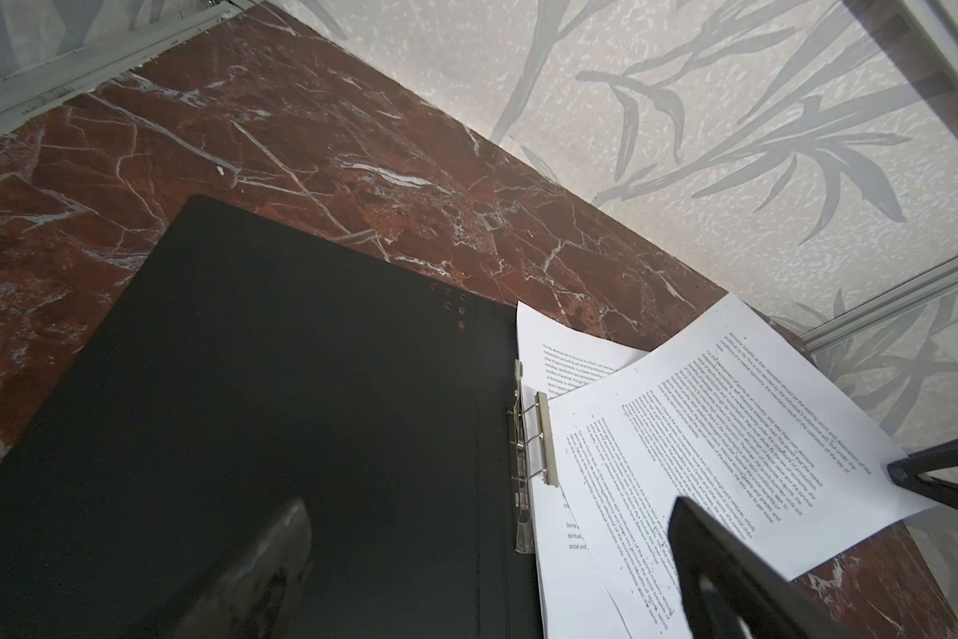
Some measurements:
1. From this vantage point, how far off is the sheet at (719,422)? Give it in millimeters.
341
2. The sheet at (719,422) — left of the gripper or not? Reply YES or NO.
NO
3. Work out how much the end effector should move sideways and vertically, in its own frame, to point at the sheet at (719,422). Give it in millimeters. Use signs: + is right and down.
219, 152
